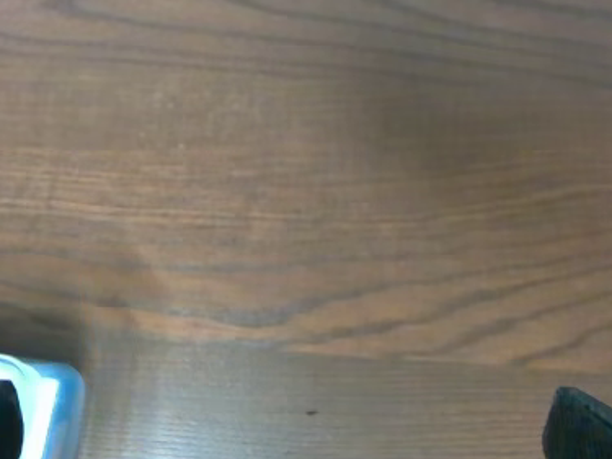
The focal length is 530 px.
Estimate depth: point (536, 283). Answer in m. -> ~0.341 m
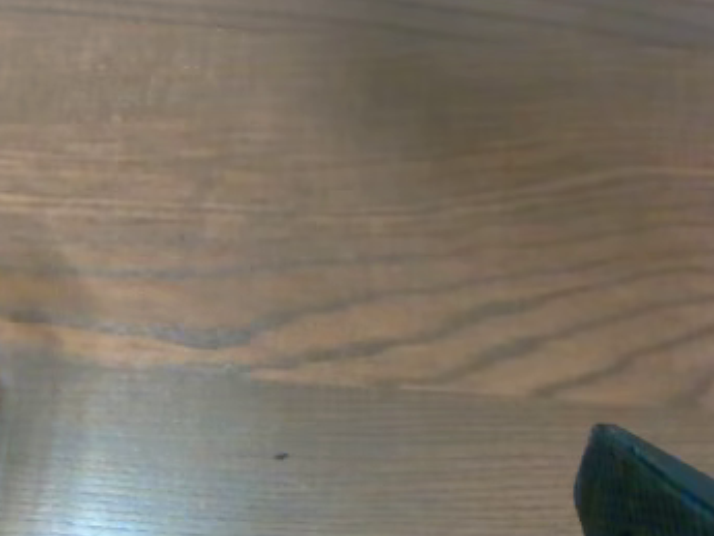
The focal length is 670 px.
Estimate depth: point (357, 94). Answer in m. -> ~0.363 m
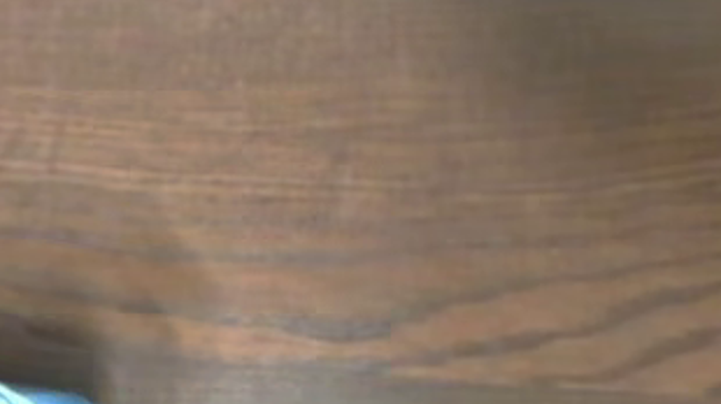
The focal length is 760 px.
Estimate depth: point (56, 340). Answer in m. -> ~0.350 m
